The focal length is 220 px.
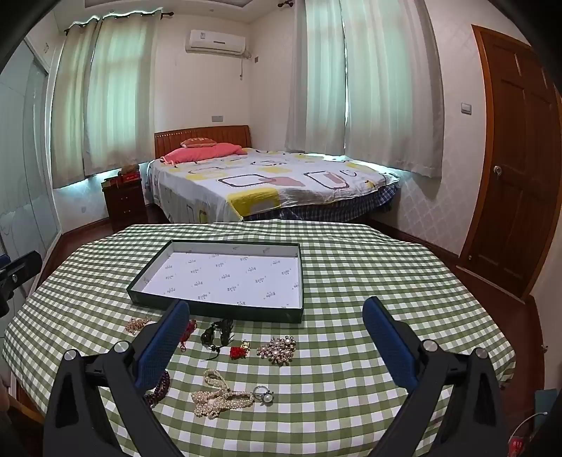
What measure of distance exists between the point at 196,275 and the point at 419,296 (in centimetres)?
46.8

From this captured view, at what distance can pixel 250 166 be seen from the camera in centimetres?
137.2

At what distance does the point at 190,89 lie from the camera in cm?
206.2

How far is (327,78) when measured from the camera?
1.537 meters

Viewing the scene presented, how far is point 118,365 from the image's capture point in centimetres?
5.1

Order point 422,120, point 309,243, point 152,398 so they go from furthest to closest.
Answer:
point 422,120 > point 309,243 > point 152,398

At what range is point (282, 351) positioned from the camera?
272mm

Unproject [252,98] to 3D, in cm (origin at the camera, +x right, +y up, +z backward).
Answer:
(-31.2, 199.2, -253.0)

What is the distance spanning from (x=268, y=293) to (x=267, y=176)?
771mm

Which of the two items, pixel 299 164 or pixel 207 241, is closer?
pixel 207 241

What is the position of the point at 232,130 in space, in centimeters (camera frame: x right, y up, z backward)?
(-57.9, 151.6, -263.8)

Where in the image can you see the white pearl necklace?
(220,396)

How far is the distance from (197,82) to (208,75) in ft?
0.635

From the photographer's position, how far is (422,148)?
3.878 ft

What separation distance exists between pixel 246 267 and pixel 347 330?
0.250 meters

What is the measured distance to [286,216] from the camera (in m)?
0.868

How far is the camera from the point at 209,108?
2347 millimetres

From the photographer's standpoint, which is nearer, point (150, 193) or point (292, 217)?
point (292, 217)
